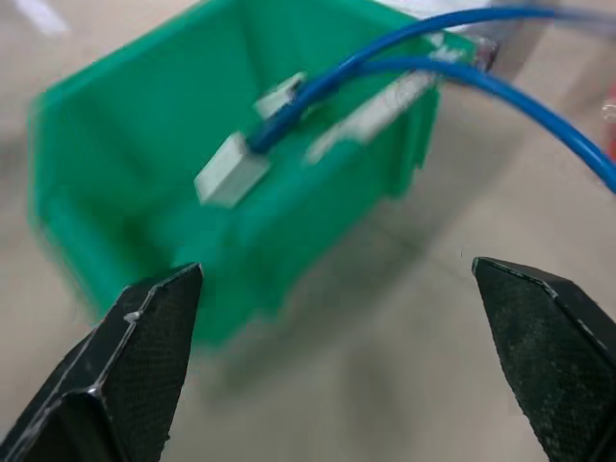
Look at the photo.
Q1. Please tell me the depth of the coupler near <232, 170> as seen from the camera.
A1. about 0.172 m

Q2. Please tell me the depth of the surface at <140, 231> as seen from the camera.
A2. about 0.211 m

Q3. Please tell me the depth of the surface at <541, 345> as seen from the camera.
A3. about 0.071 m

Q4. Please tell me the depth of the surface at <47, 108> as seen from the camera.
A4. about 0.162 m

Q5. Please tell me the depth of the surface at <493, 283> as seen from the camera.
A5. about 0.089 m

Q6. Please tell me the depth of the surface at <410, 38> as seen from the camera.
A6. about 0.140 m

